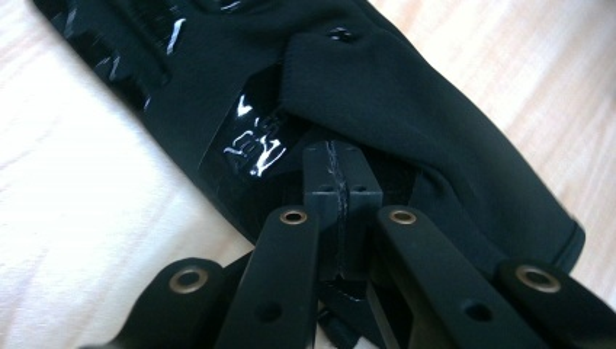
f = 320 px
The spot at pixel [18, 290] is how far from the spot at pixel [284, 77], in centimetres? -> 9.9cm
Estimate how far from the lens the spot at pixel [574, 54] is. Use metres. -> 0.163m
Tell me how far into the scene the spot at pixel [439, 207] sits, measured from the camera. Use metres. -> 0.113m
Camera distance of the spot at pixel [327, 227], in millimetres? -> 83mm
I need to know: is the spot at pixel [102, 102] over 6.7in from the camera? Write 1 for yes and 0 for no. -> 0
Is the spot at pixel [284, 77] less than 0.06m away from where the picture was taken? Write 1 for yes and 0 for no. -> 0
